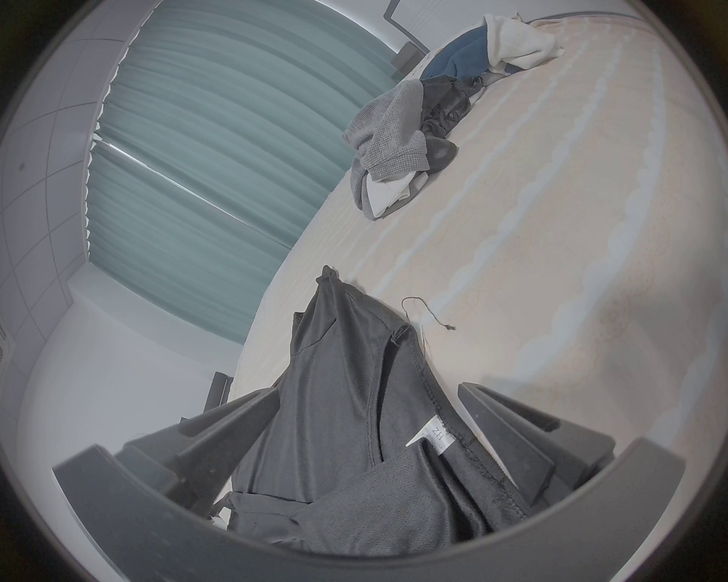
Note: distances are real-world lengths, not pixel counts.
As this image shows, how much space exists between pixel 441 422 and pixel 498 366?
4.7 centimetres

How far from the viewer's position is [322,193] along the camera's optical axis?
136.9 centimetres

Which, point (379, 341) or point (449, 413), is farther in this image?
point (379, 341)

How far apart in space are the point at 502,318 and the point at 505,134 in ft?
0.708

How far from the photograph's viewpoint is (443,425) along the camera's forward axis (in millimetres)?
99

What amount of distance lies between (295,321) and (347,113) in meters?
1.442

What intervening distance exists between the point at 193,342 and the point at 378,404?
9.103 feet

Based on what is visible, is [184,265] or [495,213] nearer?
[495,213]

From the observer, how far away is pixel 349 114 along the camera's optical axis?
105.4 cm

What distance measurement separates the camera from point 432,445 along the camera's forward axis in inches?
3.83

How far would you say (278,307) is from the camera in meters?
0.654

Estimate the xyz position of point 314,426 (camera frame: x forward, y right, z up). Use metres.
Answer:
(0.191, -0.055, -0.151)

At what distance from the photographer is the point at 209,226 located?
135.6 cm

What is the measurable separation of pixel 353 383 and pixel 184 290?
2444 millimetres

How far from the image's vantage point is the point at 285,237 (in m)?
1.545

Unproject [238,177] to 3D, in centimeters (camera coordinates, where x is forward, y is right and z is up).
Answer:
(117.9, -92.5, 84.0)

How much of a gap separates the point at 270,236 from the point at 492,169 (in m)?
1.672

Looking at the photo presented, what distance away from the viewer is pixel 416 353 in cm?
13.9

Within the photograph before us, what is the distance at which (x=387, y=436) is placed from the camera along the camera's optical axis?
12.4 centimetres

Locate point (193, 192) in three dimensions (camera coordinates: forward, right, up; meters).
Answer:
(1.144, -1.344, 0.780)

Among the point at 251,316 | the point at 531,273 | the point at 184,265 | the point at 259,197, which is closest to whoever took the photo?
the point at 531,273

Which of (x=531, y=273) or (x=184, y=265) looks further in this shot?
(x=184, y=265)

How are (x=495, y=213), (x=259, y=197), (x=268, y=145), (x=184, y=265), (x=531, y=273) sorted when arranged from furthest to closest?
(x=184, y=265), (x=259, y=197), (x=268, y=145), (x=495, y=213), (x=531, y=273)
